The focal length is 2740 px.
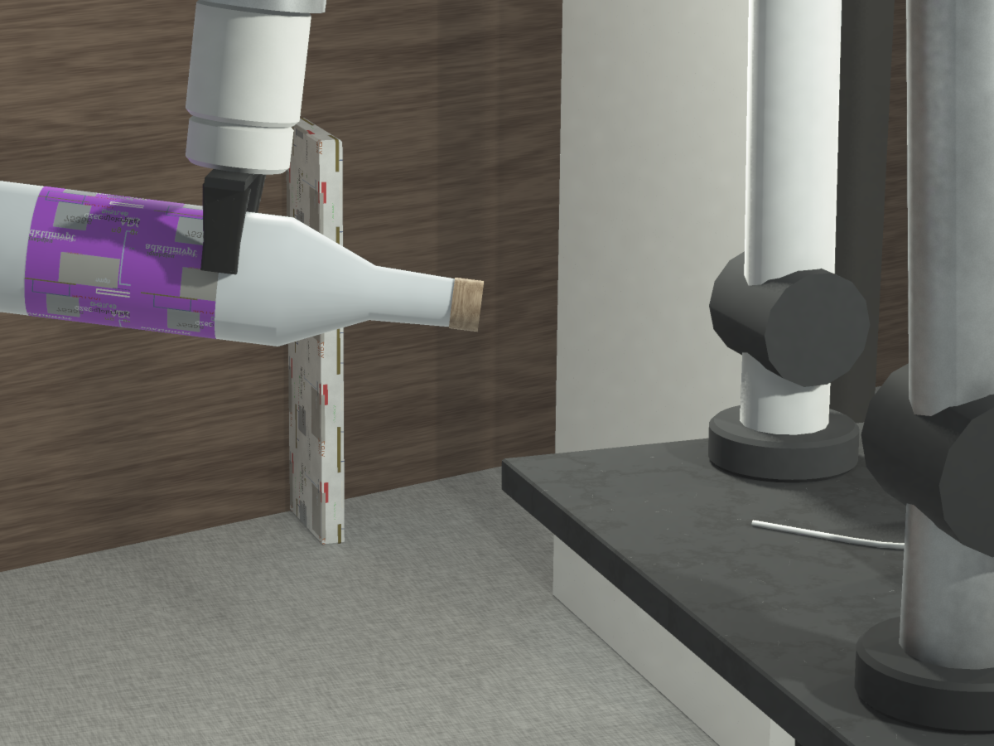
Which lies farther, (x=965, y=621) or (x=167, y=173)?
(x=167, y=173)

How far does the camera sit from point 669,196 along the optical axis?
4020 mm

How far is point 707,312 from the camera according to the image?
3.926 meters

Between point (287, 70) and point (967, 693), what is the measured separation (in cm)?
60.3

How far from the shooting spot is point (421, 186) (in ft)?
16.604

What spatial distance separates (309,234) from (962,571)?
1.629 feet

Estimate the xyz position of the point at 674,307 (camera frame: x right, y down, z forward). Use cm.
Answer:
(26.2, -9.6, 403.7)

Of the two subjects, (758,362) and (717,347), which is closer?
(758,362)

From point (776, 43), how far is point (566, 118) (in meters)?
2.180

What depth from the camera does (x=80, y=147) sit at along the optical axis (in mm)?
4623

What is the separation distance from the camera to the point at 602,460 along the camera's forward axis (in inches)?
91.94

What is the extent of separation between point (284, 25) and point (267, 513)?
11.532 ft

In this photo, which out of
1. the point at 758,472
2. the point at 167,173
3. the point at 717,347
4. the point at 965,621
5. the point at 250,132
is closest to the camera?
the point at 250,132

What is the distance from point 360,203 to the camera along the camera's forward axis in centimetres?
498.9

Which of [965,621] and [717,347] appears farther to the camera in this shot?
[717,347]

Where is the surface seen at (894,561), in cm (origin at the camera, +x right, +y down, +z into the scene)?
(30.4, 14.4, 209.4)

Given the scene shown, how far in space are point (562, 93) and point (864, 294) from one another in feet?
2.545

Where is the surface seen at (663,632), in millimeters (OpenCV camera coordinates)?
(255, 396, 4180)

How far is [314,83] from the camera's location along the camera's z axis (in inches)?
191.77

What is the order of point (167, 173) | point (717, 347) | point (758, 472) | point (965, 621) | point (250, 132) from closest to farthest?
point (250, 132) → point (965, 621) → point (758, 472) → point (717, 347) → point (167, 173)

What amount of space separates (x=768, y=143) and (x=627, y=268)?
1962mm

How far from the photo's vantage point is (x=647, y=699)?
4.192m

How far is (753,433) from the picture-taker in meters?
2.294
